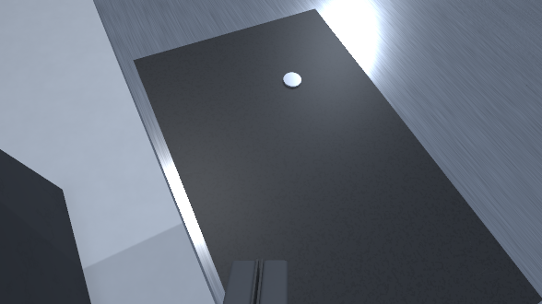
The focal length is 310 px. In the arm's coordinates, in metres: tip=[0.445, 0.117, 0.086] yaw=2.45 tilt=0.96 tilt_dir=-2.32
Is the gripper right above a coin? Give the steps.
Coin: pixel (292, 79)
Spot straight below the gripper: (261, 298)
Error right in the image ≈ 0.024 m
Error up in the image ≈ 0.211 m
Image right, in the arm's axes = (cos(yaw), sin(yaw)) = (cos(2.45), sin(2.45)) = (-0.770, 0.638)
Image up, in the arm's axes = (-sin(yaw), cos(yaw)) = (-0.638, -0.770)
Move = error right * image right + error up * image up = 0.024 * (-0.770, 0.638) + 0.211 * (-0.638, -0.770) = (-0.153, -0.147) m
New position = tip + move = (0.445, 0.117) + (-0.153, -0.147) = (0.292, -0.030) m
Distance to move = sqrt((-0.153)^2 + (-0.147)^2) = 0.212 m
Lined up (within 0.02 m)? 0.212 >= 0.02, so no
